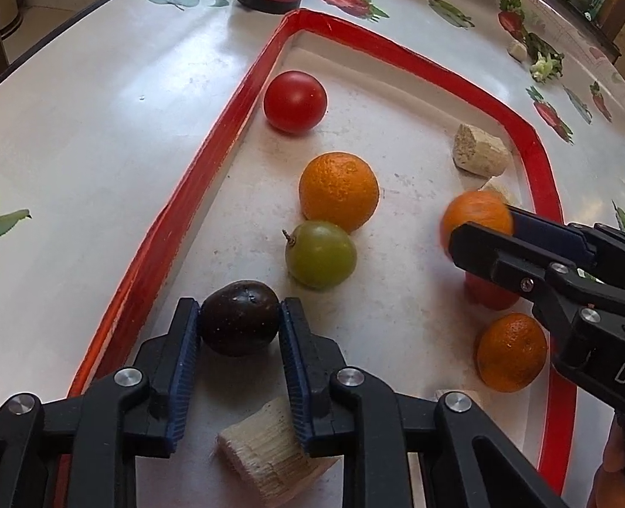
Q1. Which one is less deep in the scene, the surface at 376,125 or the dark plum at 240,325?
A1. the dark plum at 240,325

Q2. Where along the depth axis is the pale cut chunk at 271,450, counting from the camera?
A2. roughly 9.3cm

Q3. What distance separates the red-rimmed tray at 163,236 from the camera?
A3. roughly 11.0cm

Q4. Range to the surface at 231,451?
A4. roughly 9.6cm

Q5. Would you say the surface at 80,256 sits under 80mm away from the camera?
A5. no

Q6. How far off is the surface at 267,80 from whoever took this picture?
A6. roughly 19.2cm

